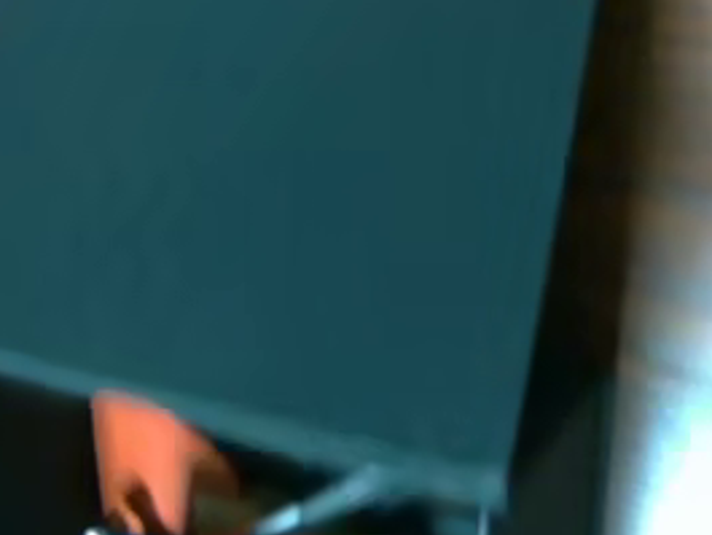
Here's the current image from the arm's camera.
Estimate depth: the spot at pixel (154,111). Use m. 0.236 m
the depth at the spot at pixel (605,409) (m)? 0.240 m
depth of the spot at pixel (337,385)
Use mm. 191 mm
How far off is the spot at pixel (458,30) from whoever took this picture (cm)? 19.2 cm
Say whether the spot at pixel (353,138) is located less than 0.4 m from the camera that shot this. yes
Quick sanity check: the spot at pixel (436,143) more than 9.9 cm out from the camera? yes
